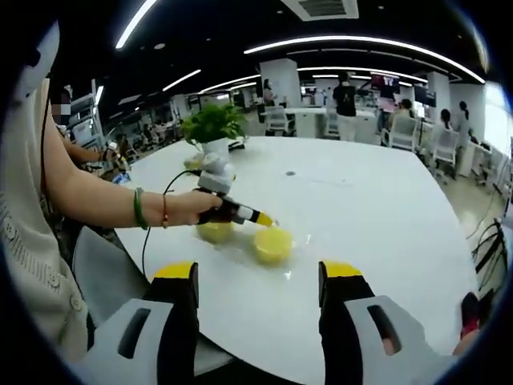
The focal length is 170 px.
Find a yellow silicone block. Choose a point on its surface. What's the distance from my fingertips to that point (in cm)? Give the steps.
Where the fingertips would meet: pixel (271, 259), depth ≈ 12.8 cm
Yellow silicone block: pixel (273, 241), depth ≈ 33.2 cm
Forward = object depth − fingertip depth = 33.2 − 12.8 = 20.4 cm
Right of the fingertips ≈ 2.1 cm
Down from the fingertips ≈ 4.8 cm
Total distance = √(forward² + right² + down²) = √(20.4² + 2.1² + 4.8²) = 21.1 cm
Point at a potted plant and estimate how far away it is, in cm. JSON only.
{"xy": [209, 128], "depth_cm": 76.3}
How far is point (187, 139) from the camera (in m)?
0.872
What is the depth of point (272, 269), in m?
0.313
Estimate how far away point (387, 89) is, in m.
2.027
